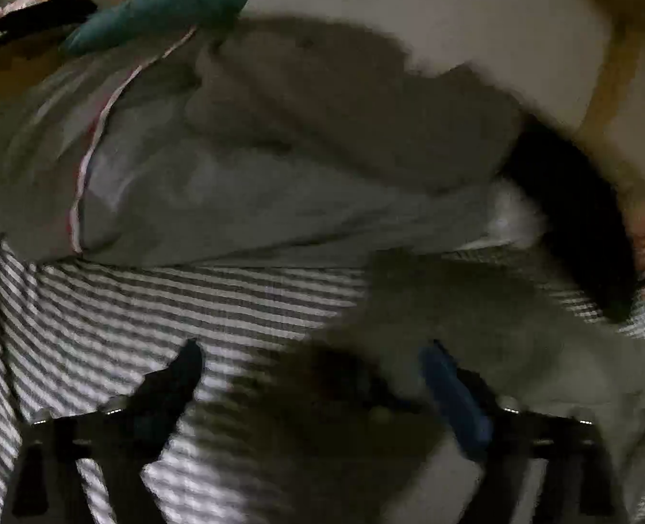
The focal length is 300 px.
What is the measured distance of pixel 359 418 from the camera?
18.4cm

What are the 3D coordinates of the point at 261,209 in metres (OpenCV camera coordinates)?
(-0.056, -0.048, 0.265)

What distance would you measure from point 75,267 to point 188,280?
0.139 m

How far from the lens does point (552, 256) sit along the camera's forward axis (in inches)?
15.30

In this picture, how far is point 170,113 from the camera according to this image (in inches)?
9.64

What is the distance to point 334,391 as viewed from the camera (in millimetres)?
194

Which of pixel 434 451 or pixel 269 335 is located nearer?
pixel 434 451

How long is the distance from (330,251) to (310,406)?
14.5cm

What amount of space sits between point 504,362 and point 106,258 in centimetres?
37.8

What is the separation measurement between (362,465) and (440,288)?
16.2 centimetres

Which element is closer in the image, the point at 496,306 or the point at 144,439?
the point at 144,439

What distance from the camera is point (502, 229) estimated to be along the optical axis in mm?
342

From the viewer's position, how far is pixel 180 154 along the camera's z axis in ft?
0.797

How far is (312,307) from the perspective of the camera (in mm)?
245

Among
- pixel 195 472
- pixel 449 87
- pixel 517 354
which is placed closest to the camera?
pixel 195 472

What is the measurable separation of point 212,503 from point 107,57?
54.7 cm

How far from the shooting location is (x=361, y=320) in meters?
0.234

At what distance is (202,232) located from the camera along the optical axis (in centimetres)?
25.8

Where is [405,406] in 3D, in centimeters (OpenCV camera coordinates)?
(6.0, 10.3, 19.0)

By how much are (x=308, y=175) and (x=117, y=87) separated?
263mm

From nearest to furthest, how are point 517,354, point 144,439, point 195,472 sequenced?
point 144,439, point 195,472, point 517,354

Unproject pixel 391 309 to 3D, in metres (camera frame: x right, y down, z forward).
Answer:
(0.057, 0.039, 0.239)
